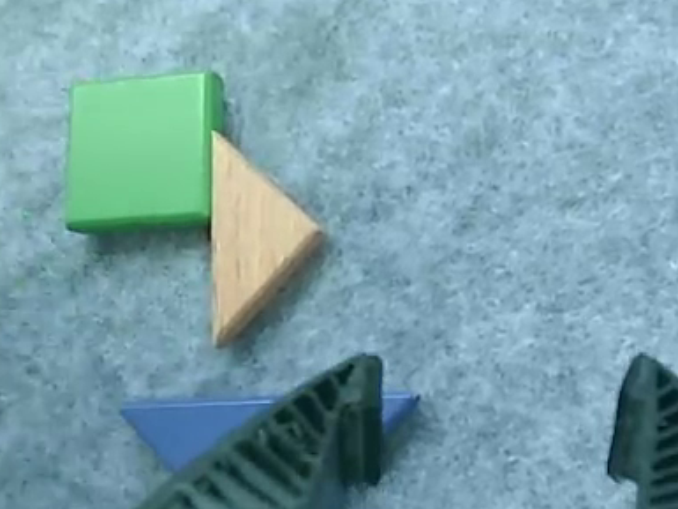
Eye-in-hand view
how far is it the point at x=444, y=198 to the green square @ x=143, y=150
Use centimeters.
approx 7.0 cm

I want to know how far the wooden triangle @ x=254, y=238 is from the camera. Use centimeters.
About 17.7 cm.

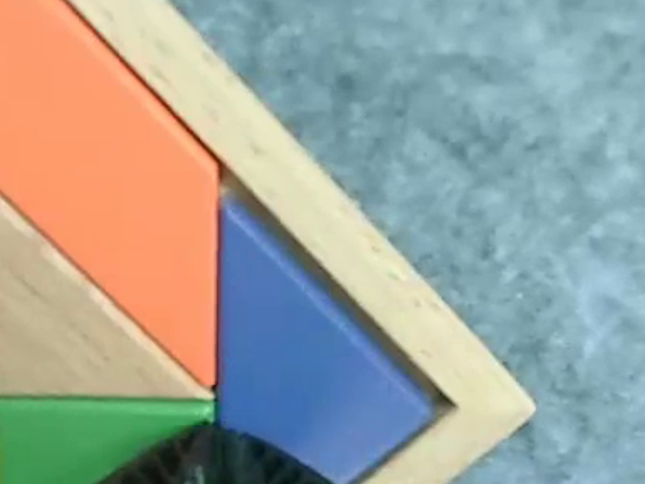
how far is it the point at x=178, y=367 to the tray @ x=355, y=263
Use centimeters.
approx 3.1 cm

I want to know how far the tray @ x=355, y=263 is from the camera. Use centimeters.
About 10.8 cm.

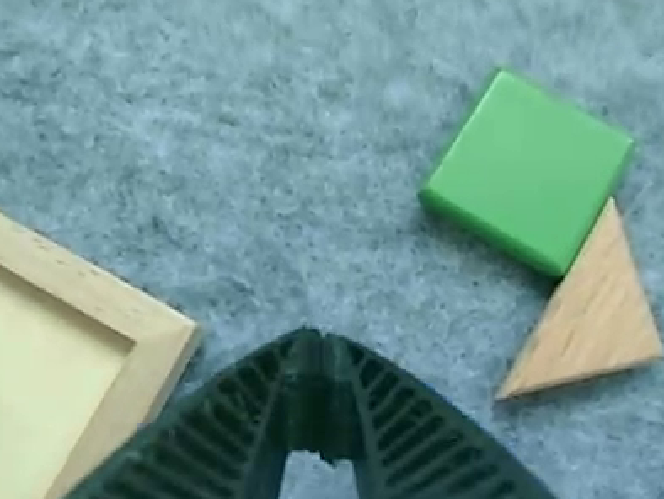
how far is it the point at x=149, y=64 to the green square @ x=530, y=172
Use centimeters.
approx 9.5 cm

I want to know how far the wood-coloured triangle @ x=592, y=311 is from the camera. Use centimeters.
About 15.4 cm.

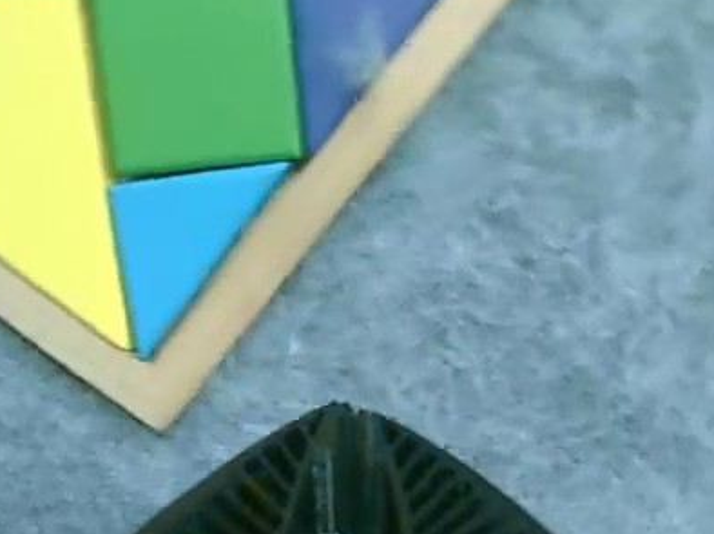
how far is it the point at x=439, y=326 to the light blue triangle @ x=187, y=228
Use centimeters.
approx 5.3 cm

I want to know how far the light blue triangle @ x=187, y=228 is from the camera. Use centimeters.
About 15.7 cm.

